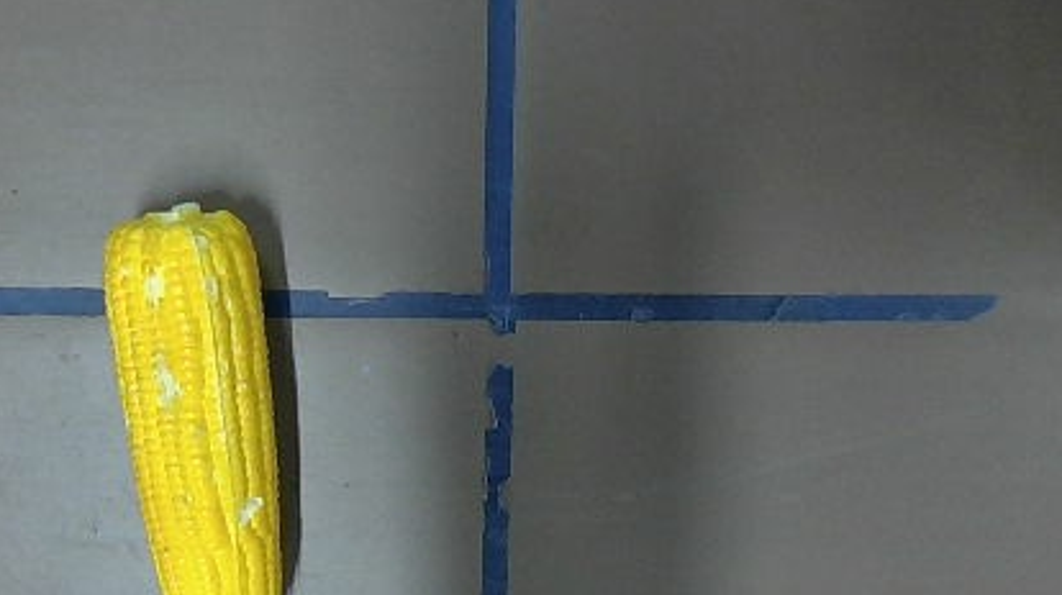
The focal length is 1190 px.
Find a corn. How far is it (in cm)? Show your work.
Position in the image: (183, 278)
Endpoints: (134, 470), (276, 452)
Size in the image = sqrt((276 - 134)^2 + (470 - 452)^2) = 143 px
Actual size ≈ 4.8 cm
Distance from the camera = focal length * actual size / size in the image = 1190 * 4.8 / 143 = 39.9 cm
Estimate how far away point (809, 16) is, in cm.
41.9
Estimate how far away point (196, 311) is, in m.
0.38
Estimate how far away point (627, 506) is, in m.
0.45
